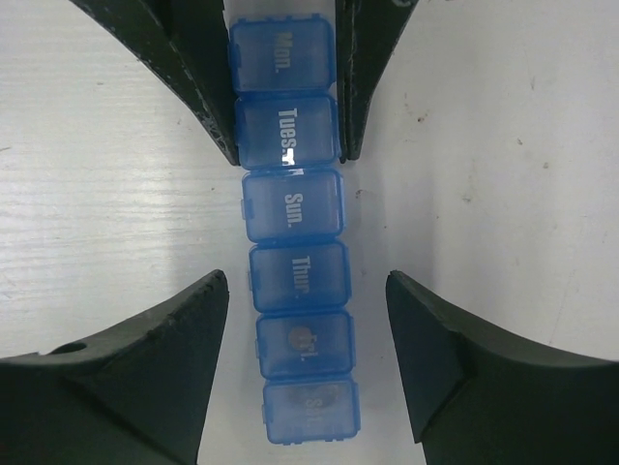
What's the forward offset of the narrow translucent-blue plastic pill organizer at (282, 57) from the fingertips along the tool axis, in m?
Approximately 0.061 m.

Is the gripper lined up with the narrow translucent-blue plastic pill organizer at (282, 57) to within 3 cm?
No.

